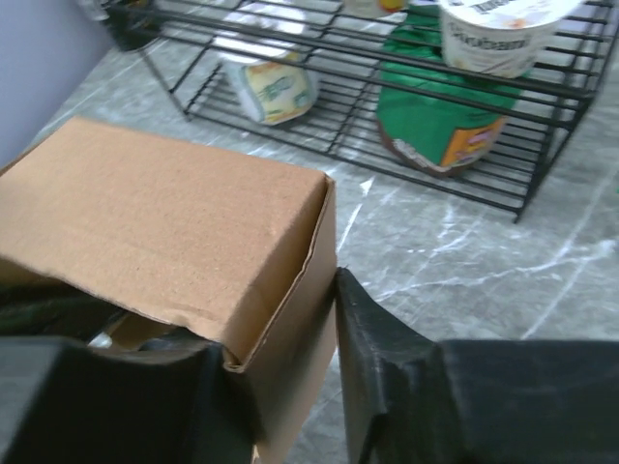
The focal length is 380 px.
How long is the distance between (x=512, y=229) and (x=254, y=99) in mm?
304

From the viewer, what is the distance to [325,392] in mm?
341

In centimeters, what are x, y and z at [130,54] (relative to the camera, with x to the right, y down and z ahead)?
(-30.1, -28.3, 60.8)

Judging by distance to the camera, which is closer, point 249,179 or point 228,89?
point 249,179

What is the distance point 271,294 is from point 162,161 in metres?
0.057

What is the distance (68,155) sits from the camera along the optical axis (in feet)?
0.421

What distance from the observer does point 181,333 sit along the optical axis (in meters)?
0.083

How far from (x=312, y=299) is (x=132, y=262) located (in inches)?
2.18

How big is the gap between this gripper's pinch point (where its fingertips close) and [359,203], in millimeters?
275

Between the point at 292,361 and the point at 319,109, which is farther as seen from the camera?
the point at 319,109

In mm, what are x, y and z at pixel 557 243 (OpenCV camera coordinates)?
(229, 13, 358)

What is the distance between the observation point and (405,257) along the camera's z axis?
38.0 cm

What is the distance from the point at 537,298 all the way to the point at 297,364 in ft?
0.965

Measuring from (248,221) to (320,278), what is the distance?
0.036 m

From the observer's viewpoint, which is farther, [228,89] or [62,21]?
[62,21]

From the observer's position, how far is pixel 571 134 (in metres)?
0.257

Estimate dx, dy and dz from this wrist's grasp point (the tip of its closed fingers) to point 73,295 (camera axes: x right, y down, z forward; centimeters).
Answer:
(-10.4, 1.1, 2.1)

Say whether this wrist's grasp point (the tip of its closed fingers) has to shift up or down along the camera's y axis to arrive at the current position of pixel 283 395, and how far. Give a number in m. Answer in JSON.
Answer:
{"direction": "down", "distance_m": 0.037}

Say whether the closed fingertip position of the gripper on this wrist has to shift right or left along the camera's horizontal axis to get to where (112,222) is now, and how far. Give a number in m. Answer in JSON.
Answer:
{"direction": "left", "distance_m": 0.052}

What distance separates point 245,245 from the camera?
0.324 ft

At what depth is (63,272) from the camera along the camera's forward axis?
99 mm

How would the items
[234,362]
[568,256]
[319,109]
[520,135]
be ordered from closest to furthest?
[234,362] → [568,256] → [520,135] → [319,109]

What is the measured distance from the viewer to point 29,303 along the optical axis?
156 mm

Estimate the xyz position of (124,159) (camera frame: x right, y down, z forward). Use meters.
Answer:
(-0.063, -0.023, 0.124)

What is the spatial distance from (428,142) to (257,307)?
0.296 metres

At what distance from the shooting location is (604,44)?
0.842ft

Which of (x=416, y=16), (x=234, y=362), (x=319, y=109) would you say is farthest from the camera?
(x=319, y=109)
